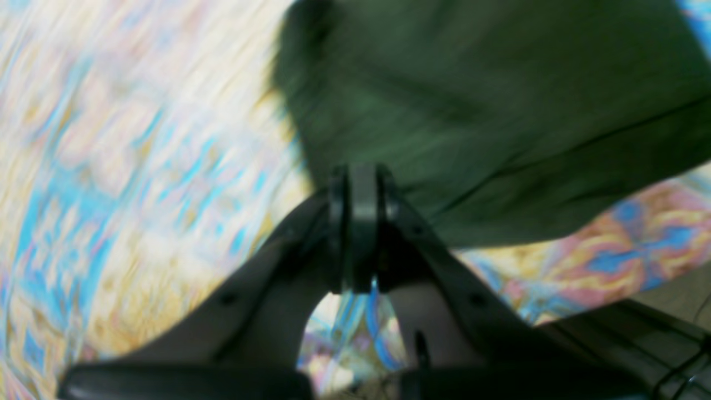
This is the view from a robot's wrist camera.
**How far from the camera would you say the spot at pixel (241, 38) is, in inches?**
Approximately 8.1 inches.

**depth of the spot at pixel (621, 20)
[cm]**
The camera is 16.4 centimetres from the spot at pixel (621, 20).

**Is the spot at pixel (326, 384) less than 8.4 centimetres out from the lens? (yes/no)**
no

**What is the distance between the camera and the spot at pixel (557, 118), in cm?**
Approximately 18.0 centimetres.

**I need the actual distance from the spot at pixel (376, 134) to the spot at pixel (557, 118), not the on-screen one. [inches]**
Straight line: 4.3 inches.

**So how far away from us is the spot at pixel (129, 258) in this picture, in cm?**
The depth is 21.7 centimetres.

